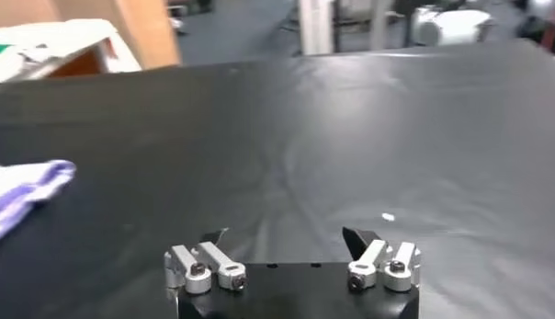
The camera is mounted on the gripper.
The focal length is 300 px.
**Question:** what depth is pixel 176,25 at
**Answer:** ~394 cm

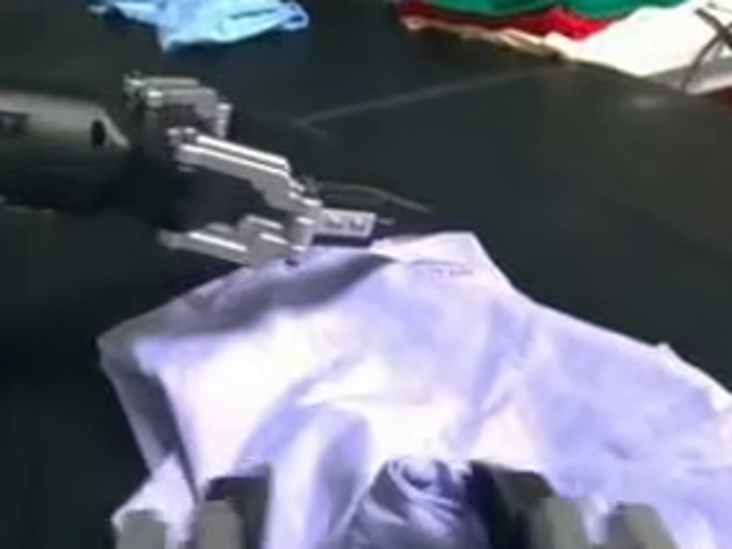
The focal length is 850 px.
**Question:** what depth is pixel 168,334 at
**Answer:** ~32 cm

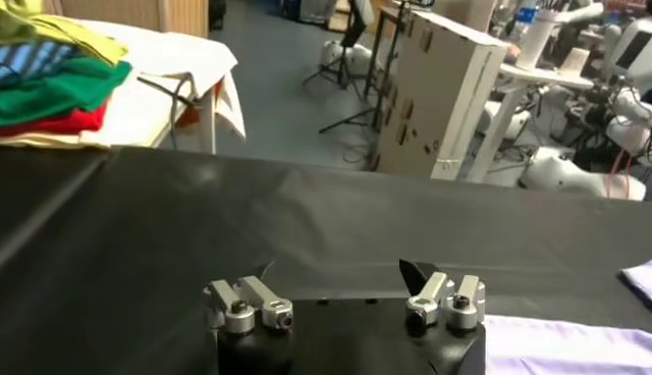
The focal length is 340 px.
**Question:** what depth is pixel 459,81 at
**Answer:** ~112 cm

